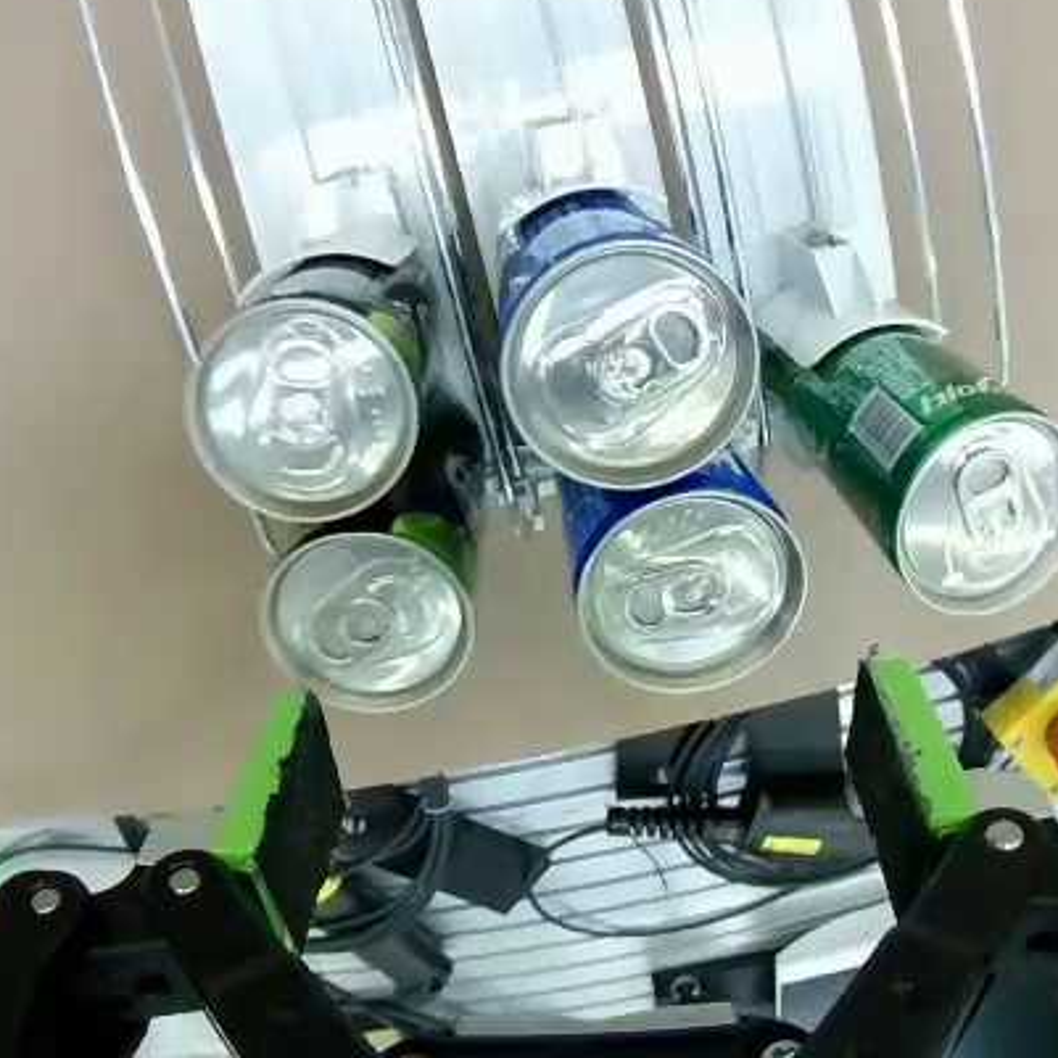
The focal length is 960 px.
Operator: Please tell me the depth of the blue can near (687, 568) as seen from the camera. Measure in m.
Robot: 0.203 m from the camera.
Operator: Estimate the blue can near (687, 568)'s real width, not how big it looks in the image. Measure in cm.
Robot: 5.0 cm wide.
